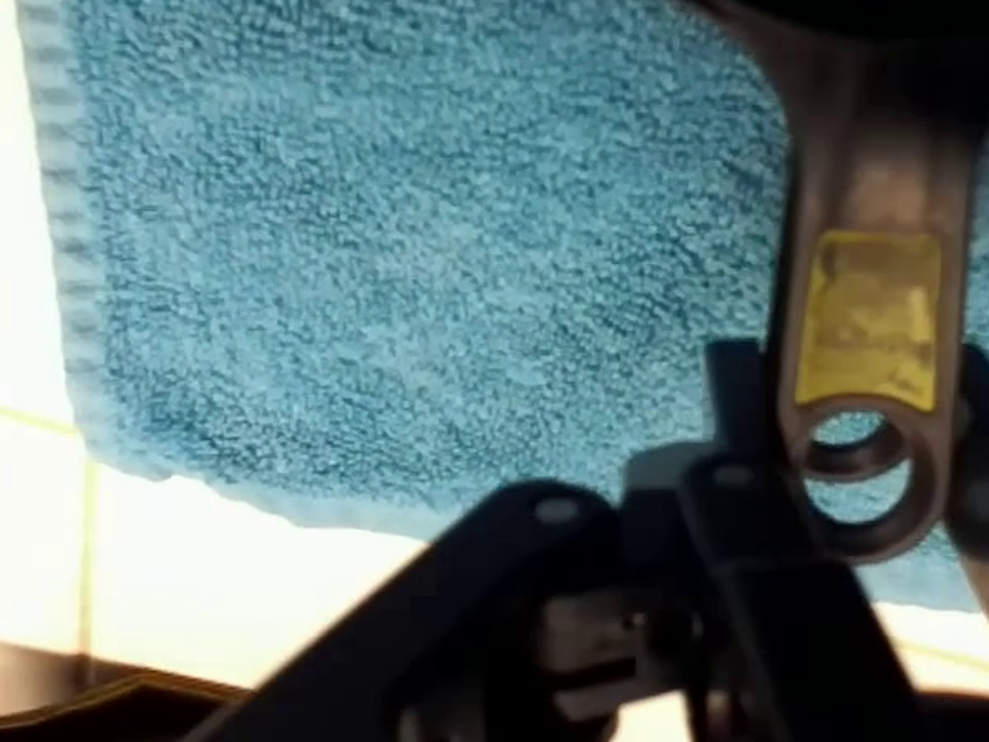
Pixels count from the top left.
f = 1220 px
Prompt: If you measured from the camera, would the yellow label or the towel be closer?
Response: yellow label

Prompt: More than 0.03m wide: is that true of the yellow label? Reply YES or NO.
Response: NO

